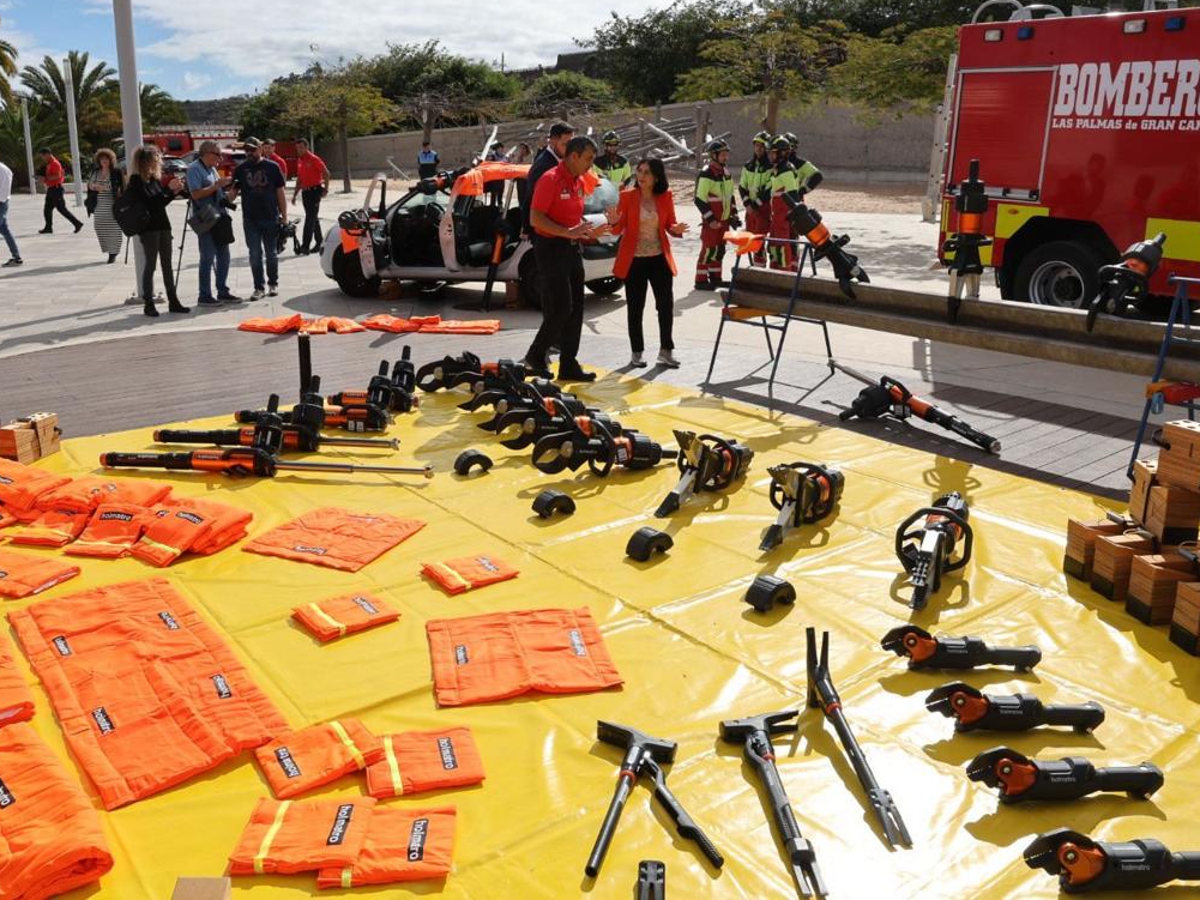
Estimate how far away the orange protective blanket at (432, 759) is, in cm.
331.4
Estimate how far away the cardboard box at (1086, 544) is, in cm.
467.2
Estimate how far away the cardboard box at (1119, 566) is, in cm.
446.5
